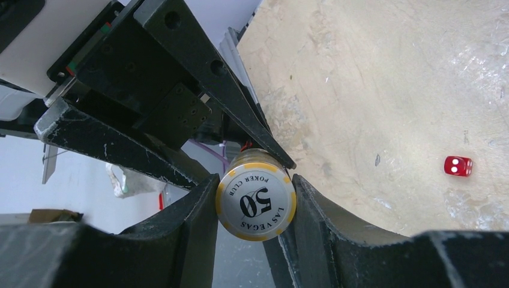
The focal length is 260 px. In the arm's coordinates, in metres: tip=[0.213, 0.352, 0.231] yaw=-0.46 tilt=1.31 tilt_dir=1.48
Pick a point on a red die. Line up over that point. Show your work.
Red die: pixel (458, 164)
Spot straight below the gripper: (421, 209)
Offset right in the picture ≈ 0.047 m
Offset up in the picture ≈ 0.037 m
Picture right, in the arm's axes = (cos(yaw), sin(yaw)) = (cos(-0.46), sin(-0.46)) = (0.896, -0.444)
Picture up, in the arm's axes = (-sin(yaw), cos(yaw)) = (0.444, 0.896)
Move = offset right × picture right + offset up × picture up = 0.047 × (0.896, -0.444) + 0.037 × (0.444, 0.896) = (0.059, 0.012) m
Target = tip + move = (0.213, 0.352) + (0.059, 0.012) = (0.272, 0.364) m
Distance to move = √(0.059² + 0.012²) = 0.060 m
Lined up to begin with (within 0.02 m)? 0.060 ≥ 0.02, so no
